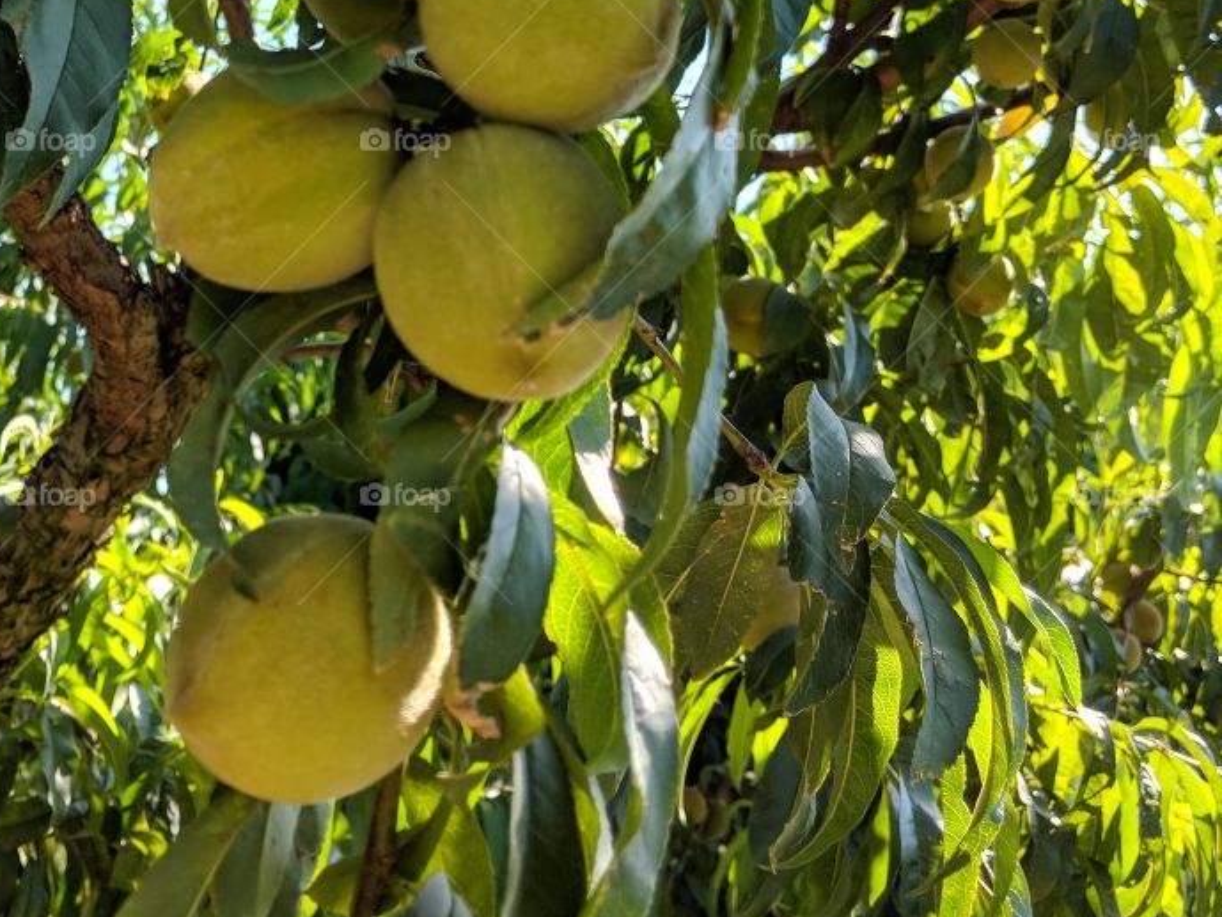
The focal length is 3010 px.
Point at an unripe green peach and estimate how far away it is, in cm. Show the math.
Location: (304, 664)
Opposite edges: (297, 800), (307, 517)
Apparent size = √((307 − 297)² + (800 − 517)²) = 283 px
Actual size ≈ 6.0 cm
Depth = focal length × actual size / apparent size = 3010 × 6.0 / 283 = 63.8 cm
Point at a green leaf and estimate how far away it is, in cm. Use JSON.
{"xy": [639, 818], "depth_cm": 61.1}
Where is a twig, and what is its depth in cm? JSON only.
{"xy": [373, 871], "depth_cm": 68.4}
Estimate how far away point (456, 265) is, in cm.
61.0
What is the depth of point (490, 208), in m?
0.61
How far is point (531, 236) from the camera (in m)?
0.61
